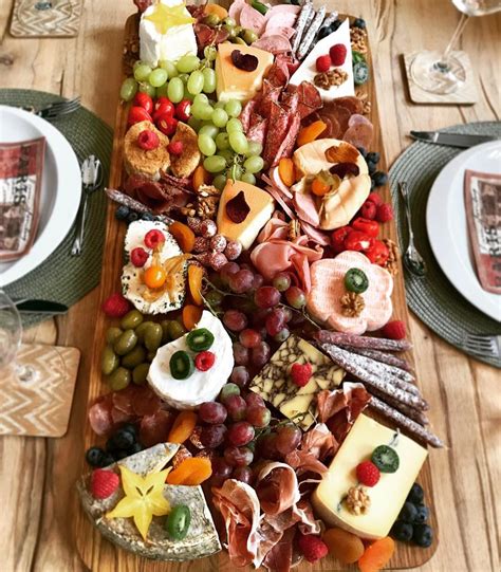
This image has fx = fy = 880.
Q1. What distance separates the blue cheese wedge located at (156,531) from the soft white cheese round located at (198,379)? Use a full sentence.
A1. From the blue cheese wedge located at (156,531) to the soft white cheese round located at (198,379) it is 14.9 centimetres.

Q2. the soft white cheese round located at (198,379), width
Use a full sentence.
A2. Edge to edge, the soft white cheese round located at (198,379) spans 9.0 centimetres.

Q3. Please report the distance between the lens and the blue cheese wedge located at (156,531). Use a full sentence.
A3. The blue cheese wedge located at (156,531) sits 82.0 centimetres from the camera.

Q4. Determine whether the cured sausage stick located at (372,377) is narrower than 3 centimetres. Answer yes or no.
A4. Yes.

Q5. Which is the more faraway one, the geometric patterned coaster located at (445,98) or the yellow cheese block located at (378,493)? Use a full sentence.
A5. Of the geometric patterned coaster located at (445,98) and the yellow cheese block located at (378,493), the more remote from the camera is the geometric patterned coaster.

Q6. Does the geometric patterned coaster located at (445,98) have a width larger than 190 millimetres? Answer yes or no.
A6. No.

